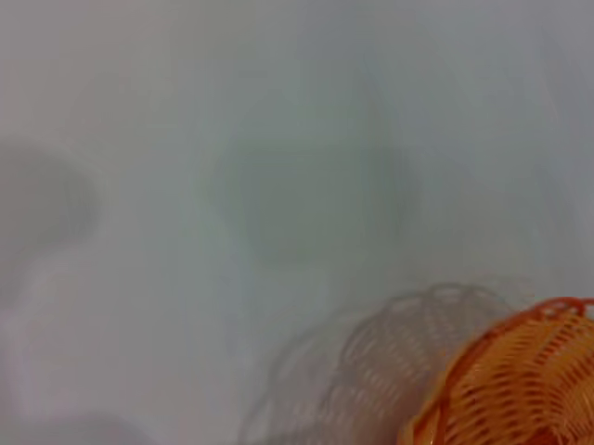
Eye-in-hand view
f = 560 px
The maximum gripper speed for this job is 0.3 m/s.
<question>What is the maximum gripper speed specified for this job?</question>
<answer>The maximum gripper speed is 0.3 m/s.</answer>
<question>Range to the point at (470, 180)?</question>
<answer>about 31 cm</answer>
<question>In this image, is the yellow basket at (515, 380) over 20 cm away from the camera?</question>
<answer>yep</answer>
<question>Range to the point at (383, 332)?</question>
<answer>about 24 cm</answer>
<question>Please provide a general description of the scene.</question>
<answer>The photo shows a mostly empty, pale grey surface with several soft shadows across it. An orange woven basket with a looped rim is partly visible in the lower right corner, and it casts a patterned shadow beside it.</answer>
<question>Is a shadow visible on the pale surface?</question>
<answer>Yes, it is.</answer>
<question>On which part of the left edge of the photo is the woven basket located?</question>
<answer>The woven basket is not at the left edge; it is in the lower right corner.</answer>
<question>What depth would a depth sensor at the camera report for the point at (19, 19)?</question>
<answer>about 19 cm</answer>
